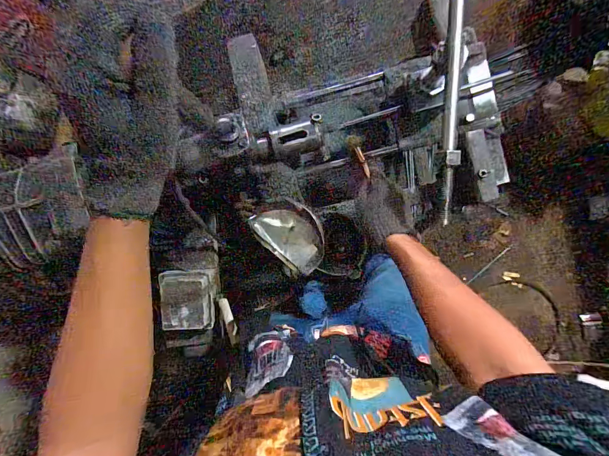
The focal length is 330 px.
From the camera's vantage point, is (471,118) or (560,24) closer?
(471,118)

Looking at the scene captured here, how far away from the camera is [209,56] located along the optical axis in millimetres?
593

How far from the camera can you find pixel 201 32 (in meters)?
0.579

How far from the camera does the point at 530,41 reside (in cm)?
129.9

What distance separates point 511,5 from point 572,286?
1120 mm

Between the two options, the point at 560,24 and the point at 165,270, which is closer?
the point at 165,270

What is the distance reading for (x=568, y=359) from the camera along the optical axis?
1.332m

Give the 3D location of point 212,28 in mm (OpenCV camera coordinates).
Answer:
(-165, -358, 587)

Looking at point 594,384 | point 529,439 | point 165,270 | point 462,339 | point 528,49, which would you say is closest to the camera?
point 529,439

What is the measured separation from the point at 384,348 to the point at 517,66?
137.5 centimetres

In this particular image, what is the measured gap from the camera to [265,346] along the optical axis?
49.9 cm

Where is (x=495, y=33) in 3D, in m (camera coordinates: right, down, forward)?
(0.781, -0.800, 1.400)

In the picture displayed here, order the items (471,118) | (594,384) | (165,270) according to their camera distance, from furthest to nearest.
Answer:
(165,270), (471,118), (594,384)

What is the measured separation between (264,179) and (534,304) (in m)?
1.299

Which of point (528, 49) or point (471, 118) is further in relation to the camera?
point (528, 49)

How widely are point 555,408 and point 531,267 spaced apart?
4.323 ft

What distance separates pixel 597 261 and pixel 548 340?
0.357m

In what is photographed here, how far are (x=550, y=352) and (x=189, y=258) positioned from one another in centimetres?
144.9

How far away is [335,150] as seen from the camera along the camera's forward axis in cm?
65.1

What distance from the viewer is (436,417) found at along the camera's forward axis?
288 millimetres

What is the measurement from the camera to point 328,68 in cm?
66.0

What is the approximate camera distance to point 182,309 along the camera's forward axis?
2.200 feet

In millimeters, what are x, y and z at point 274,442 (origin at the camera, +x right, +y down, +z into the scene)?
(-24, 170, 256)
